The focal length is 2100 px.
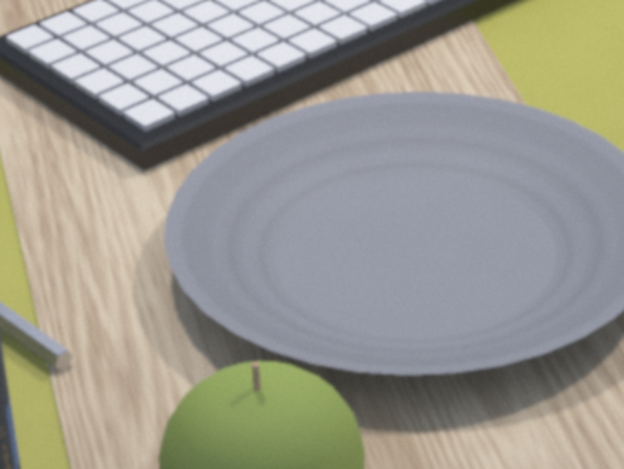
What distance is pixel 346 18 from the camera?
1.00m

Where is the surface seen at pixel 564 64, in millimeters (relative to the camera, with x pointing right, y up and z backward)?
(120, 81, -997)

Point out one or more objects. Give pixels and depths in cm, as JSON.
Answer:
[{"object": "plate", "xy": [415, 232], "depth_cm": 87.6}]

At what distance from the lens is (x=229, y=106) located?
3.109 ft

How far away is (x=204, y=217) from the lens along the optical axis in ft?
2.85

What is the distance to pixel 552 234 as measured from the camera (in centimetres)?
87.1

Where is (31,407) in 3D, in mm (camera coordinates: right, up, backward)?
(-106, -65, -799)

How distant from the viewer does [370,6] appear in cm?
101.4

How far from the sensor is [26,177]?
93.0 centimetres

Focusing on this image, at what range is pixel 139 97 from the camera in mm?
950

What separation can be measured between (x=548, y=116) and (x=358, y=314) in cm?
14.7

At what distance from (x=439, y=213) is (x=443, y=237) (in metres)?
0.02

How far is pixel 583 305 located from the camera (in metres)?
0.81
